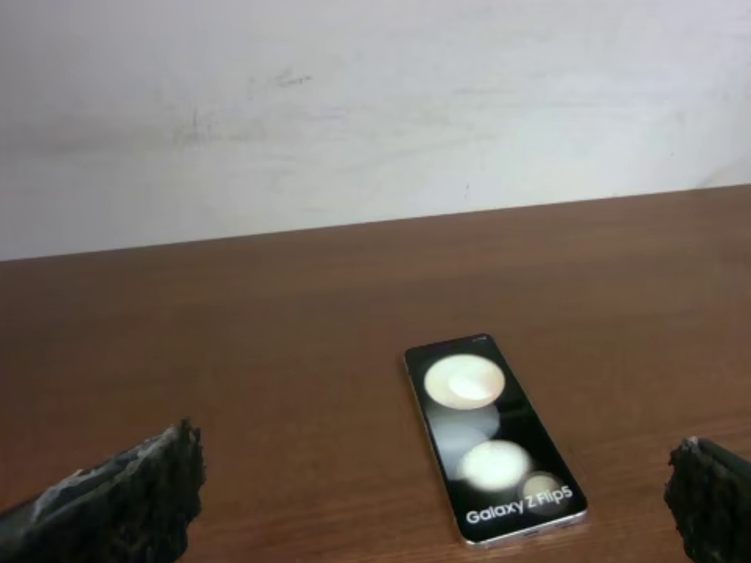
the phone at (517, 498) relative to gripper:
4 centimetres to the right / 15 centimetres down / 12 centimetres forward
